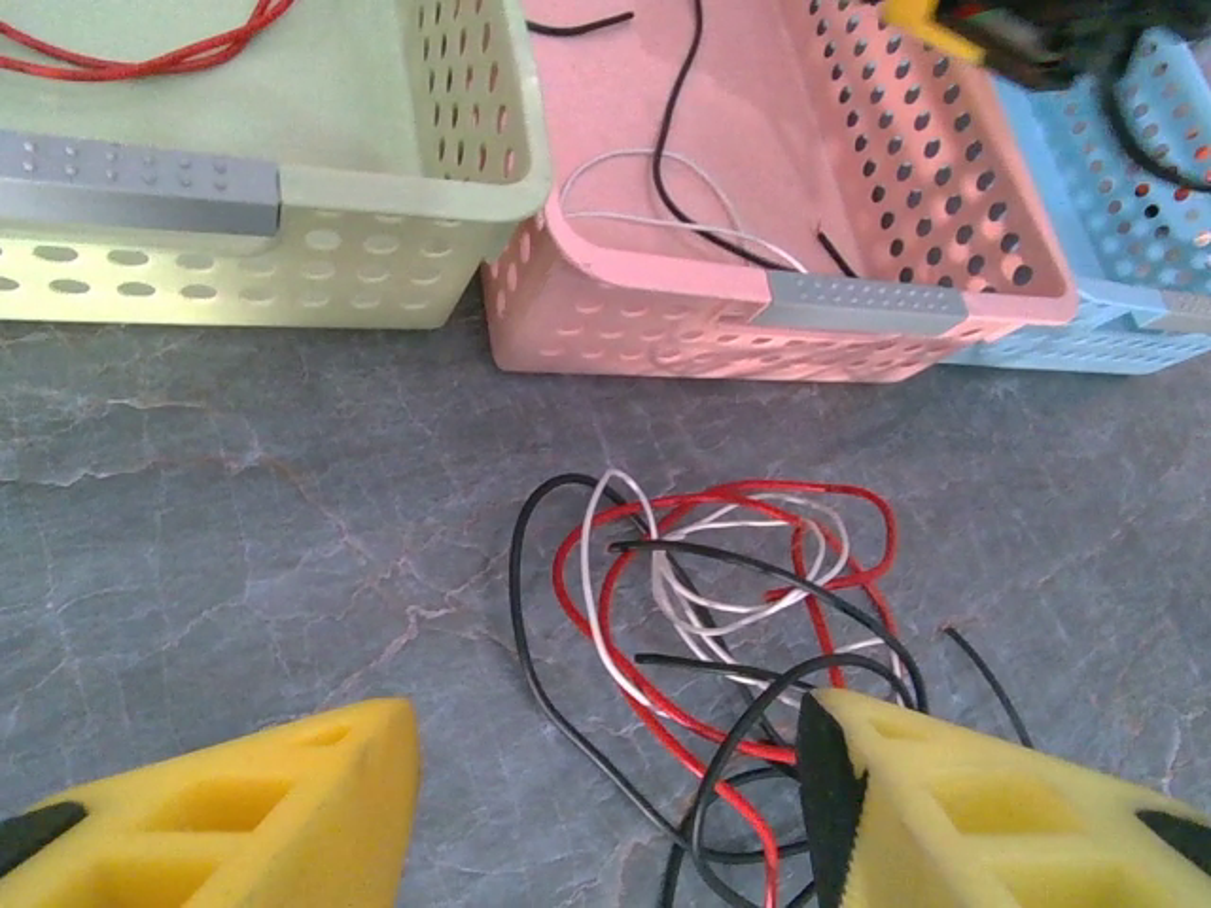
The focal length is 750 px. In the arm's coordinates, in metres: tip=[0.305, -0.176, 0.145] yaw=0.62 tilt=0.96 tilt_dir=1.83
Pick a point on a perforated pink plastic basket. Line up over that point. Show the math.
Perforated pink plastic basket: at (663, 322)
Spot straight below the gripper: (394, 760)
Error right in the image ≈ 0.059 m
Error up in the image ≈ 0.126 m
Image right, in the arm's axes = (cos(yaw), sin(yaw)) = (cos(0.62), sin(0.62)) = (0.814, 0.581)
Image up, in the arm's axes = (-sin(yaw), cos(yaw)) = (-0.581, 0.814)
Move = error right × image right + error up × image up = 0.059 × (0.814, 0.581) + 0.126 × (-0.581, 0.814) = (-0.025, 0.137) m
Target = tip + move = (0.305, -0.176) + (-0.025, 0.137) = (0.280, -0.039) m
Length of the move = √((-0.025)² + 0.137²) = 0.139 m
Lined up already (within 0.02 m)? 0.139 ≥ 0.02, so no
